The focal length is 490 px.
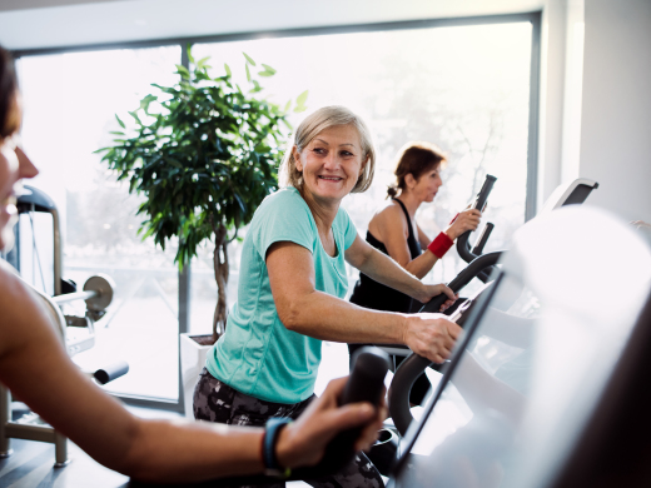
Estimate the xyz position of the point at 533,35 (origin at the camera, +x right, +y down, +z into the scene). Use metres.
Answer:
(1.20, -1.20, 2.85)

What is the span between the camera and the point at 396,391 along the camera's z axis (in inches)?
34.9

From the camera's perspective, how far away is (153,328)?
11.2 feet

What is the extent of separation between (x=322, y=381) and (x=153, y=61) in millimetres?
2381

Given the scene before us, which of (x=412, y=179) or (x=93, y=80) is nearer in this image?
(x=412, y=179)

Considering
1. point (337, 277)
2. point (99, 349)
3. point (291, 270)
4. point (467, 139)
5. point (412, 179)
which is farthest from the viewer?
point (99, 349)

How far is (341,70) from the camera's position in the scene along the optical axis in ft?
10.1

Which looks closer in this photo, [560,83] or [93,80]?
[560,83]

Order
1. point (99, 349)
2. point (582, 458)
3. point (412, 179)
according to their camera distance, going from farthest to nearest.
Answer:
point (99, 349), point (412, 179), point (582, 458)

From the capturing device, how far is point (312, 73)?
3108mm

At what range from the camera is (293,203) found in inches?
44.2

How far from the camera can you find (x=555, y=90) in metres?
2.64

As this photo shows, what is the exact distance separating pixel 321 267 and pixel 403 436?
1.49 feet

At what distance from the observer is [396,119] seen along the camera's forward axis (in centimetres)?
306

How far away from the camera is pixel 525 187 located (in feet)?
9.60

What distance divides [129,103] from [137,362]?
1.80 meters

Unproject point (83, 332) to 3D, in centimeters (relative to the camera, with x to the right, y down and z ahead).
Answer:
(-145, 53, 292)

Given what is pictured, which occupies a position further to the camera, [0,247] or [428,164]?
[428,164]

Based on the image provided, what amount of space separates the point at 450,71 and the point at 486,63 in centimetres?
21

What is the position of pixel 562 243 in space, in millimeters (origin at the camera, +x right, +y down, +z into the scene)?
(263, -1, 548)

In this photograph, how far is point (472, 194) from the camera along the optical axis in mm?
2985

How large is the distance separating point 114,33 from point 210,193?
164 cm

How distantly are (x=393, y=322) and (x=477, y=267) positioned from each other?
0.56 metres
